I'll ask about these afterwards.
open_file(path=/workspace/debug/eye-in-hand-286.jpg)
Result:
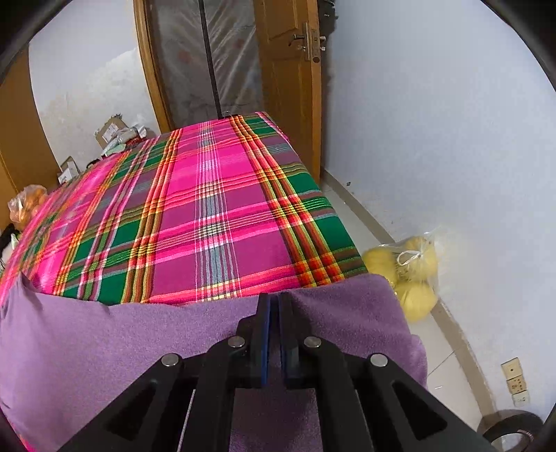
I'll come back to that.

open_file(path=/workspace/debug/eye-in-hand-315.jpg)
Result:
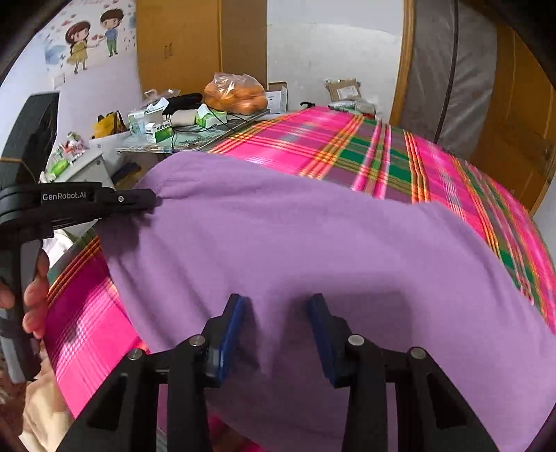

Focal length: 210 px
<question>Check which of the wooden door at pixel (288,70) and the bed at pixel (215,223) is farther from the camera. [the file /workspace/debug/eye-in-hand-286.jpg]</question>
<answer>wooden door</answer>
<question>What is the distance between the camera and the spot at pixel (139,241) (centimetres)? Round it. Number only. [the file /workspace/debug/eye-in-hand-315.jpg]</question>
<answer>15</answer>
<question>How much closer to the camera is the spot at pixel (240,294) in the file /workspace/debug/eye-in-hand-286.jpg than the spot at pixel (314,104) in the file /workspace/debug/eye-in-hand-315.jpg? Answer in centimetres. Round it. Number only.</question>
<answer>115</answer>
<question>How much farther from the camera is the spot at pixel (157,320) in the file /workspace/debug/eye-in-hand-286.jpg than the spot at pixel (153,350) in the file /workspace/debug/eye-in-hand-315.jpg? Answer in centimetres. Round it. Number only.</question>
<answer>2</answer>
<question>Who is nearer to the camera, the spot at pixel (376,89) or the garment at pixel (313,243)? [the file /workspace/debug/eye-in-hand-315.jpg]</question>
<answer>garment at pixel (313,243)</answer>
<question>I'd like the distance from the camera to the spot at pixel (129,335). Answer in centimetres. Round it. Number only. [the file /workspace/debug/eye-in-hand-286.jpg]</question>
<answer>12</answer>
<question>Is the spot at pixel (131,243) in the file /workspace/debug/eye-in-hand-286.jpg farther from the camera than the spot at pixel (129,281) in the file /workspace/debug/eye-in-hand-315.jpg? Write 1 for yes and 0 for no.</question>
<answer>1</answer>
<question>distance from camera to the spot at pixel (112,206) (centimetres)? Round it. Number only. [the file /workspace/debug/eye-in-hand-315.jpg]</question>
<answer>13</answer>
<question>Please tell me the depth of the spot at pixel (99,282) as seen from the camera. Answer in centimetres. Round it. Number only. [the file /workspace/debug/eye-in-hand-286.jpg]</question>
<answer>15</answer>
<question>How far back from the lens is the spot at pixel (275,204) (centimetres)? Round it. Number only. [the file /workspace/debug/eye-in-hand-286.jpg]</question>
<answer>20</answer>
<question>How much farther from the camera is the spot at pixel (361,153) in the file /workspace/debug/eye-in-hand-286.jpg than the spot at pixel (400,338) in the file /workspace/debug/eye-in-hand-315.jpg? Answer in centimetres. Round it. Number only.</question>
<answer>82</answer>
